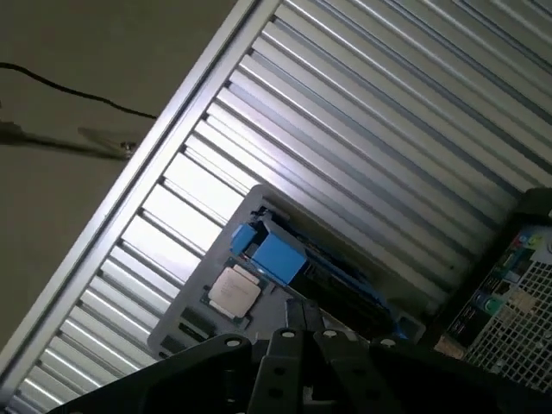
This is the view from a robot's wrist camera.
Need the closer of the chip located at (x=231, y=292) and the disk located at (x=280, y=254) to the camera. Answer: disk
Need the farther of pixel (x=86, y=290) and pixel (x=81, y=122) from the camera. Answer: pixel (x=81, y=122)
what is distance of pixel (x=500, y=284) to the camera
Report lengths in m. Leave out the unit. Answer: 0.308
